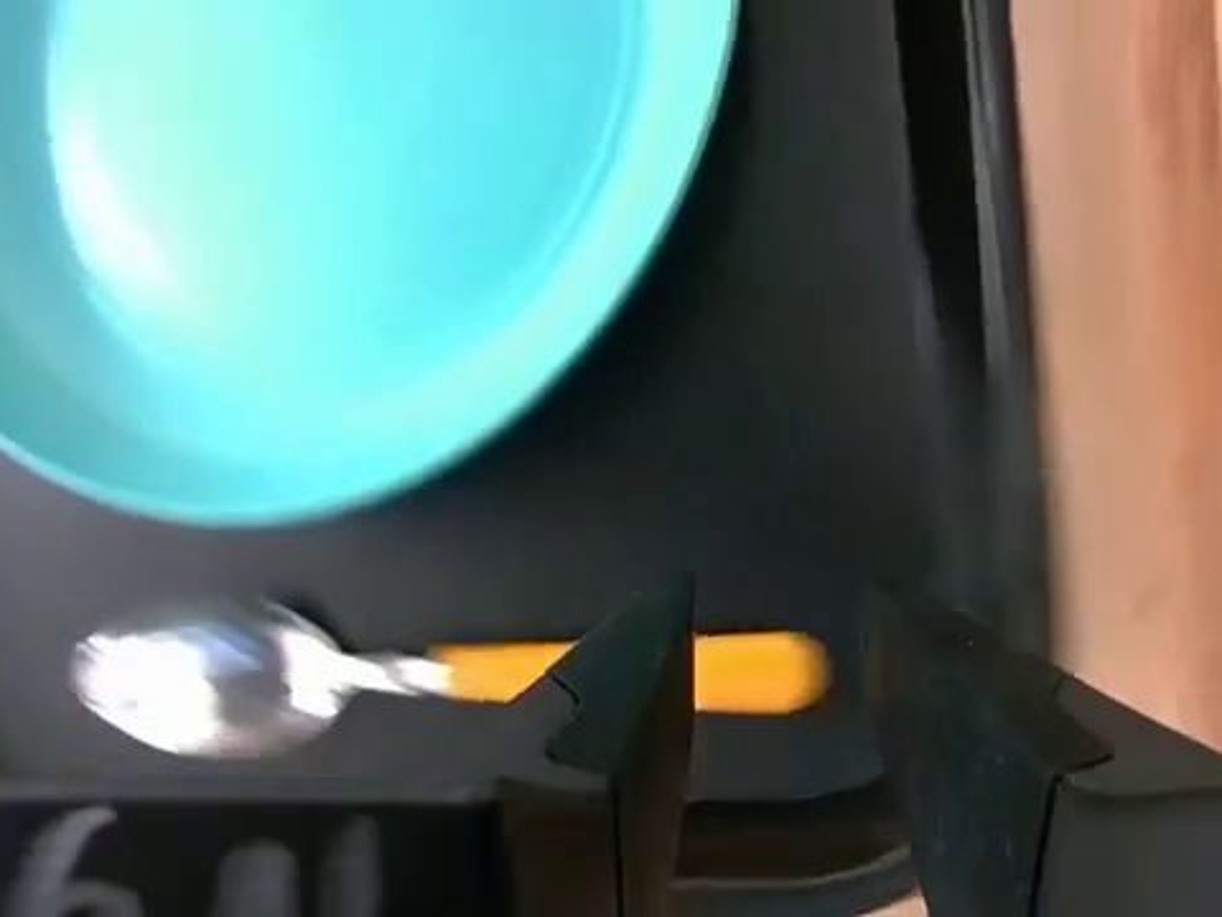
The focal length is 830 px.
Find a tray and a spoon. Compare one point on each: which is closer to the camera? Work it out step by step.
Tray: at (777, 444), depth ~ 20.8 cm
Spoon: at (212, 676), depth ~ 24.0 cm
Depths: 20.8 < 24.0
Closer: tray
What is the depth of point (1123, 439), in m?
0.20
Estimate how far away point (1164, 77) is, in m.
0.19
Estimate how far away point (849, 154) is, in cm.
20.2
